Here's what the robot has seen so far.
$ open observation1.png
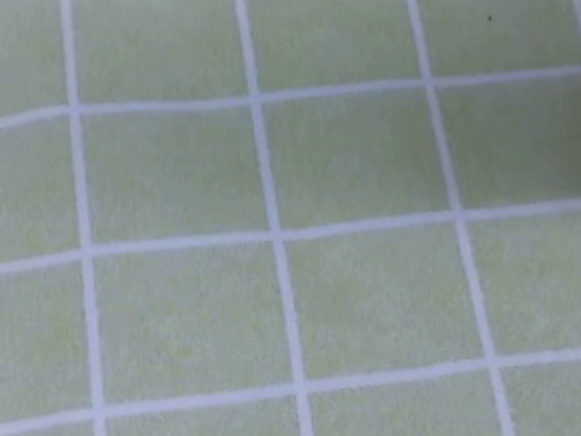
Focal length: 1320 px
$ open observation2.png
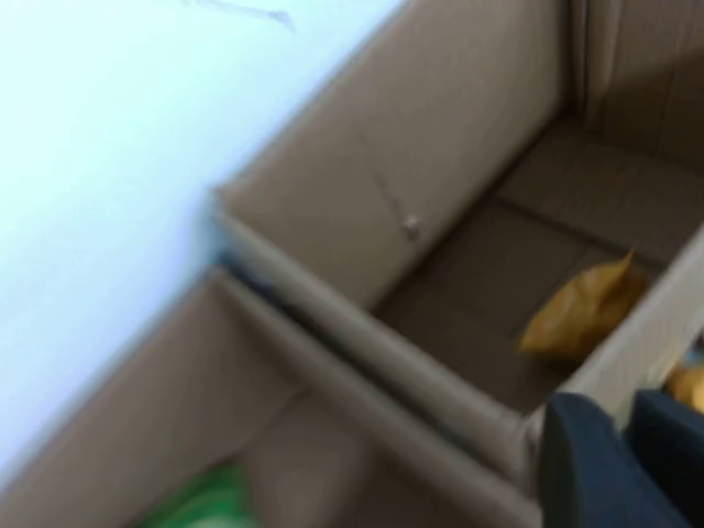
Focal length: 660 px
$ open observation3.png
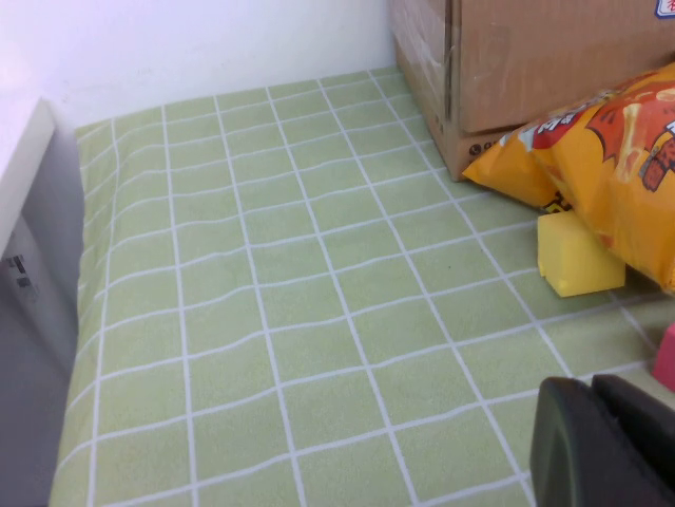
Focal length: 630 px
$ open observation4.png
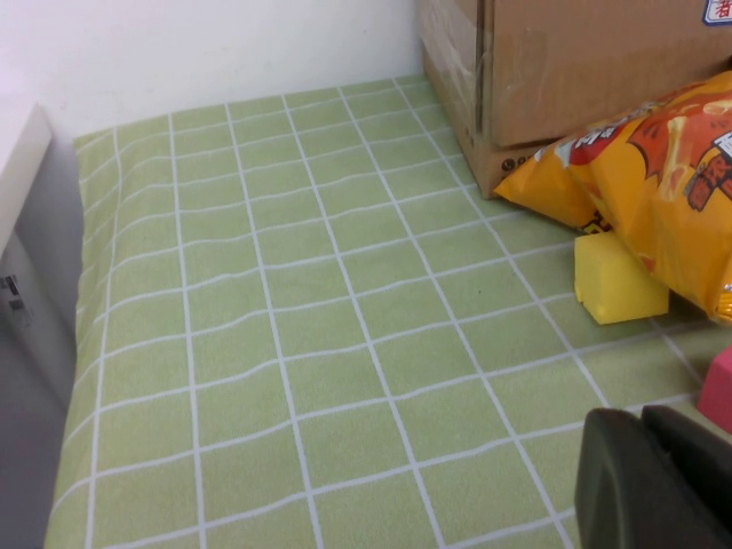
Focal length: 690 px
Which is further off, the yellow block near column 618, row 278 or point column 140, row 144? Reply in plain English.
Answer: Of the yellow block near column 618, row 278 and point column 140, row 144, the one farther from the camera is point column 140, row 144.
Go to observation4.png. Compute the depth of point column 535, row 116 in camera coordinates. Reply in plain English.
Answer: Point column 535, row 116 sits 41.4 cm from the camera.
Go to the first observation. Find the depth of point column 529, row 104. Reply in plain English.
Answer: Point column 529, row 104 has a depth from the camera of 36.7 cm.
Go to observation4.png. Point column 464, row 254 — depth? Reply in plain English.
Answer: The z-distance from the camera to point column 464, row 254 is 42.7 cm.
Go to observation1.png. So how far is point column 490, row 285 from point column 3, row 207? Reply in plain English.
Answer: The 3D distance between point column 490, row 285 and point column 3, row 207 comes to 12.8 cm.
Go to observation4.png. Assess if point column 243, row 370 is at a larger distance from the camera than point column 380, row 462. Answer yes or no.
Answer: Yes
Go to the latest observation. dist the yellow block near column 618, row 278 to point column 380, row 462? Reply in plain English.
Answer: The straight-line distance between the yellow block near column 618, row 278 and point column 380, row 462 is 15.1 cm.
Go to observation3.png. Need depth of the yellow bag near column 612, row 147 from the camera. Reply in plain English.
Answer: The estimated depth of the yellow bag near column 612, row 147 from the camera is 30.4 cm.
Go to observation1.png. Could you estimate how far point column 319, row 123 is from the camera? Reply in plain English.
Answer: The depth of point column 319, row 123 is 36.0 cm.
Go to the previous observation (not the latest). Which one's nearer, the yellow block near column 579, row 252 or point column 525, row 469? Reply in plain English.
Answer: The nearer to the camera, of the yellow block near column 579, row 252 and point column 525, row 469, is point column 525, row 469.
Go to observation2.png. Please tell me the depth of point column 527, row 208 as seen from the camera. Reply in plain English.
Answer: The distance between the lens and point column 527, row 208 is 49.8 cm.
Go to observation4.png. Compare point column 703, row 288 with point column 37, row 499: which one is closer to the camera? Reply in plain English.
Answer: Comparing how far point column 703, row 288 and point column 37, row 499 are from the camera, the nearer is point column 703, row 288.
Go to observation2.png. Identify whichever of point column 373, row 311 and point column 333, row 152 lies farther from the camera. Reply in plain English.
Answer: Between point column 373, row 311 and point column 333, row 152, the more distant from the lens is point column 373, row 311.
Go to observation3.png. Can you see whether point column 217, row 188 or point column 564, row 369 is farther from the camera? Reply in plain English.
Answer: From the camera's viewpoint, the farther of point column 217, row 188 and point column 564, row 369 is point column 217, row 188.
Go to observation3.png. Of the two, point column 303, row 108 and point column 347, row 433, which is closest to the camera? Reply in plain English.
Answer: Between point column 303, row 108 and point column 347, row 433, the one that comes first in depth is point column 347, row 433.
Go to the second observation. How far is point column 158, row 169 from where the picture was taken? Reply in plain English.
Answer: The distance from the camera to point column 158, row 169 comes out to 29.8 cm.
